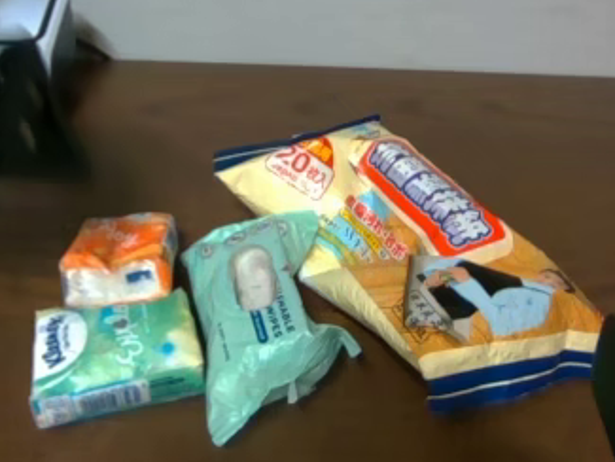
the snack bag at x=351, y=171 side relative to gripper (left/right):
Right.
left/right shift for the green pouch at x=275, y=351:
0.1 inches right.
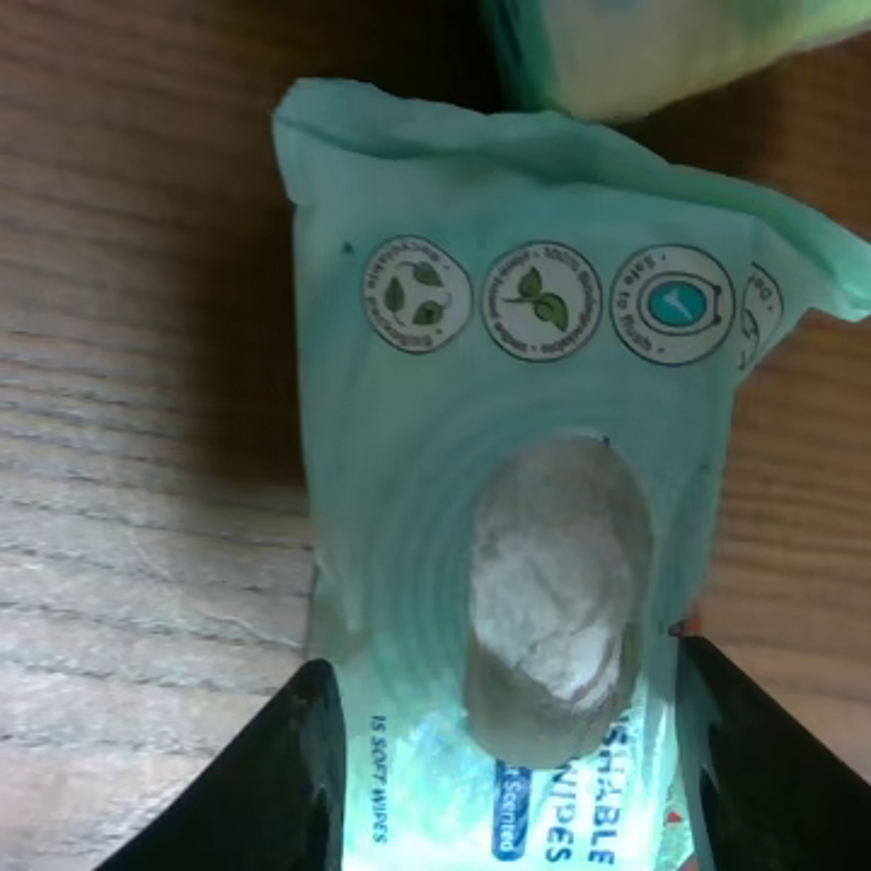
left/right shift for the teal pouch at x=555, y=281:
0.3 inches right.
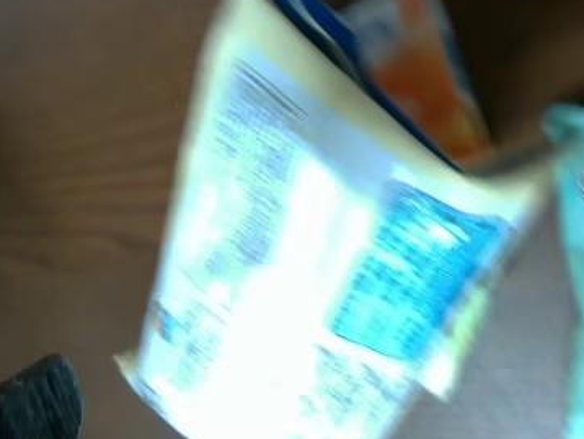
left/right shift for the packet at x=286, y=181:
0.6 inches left.
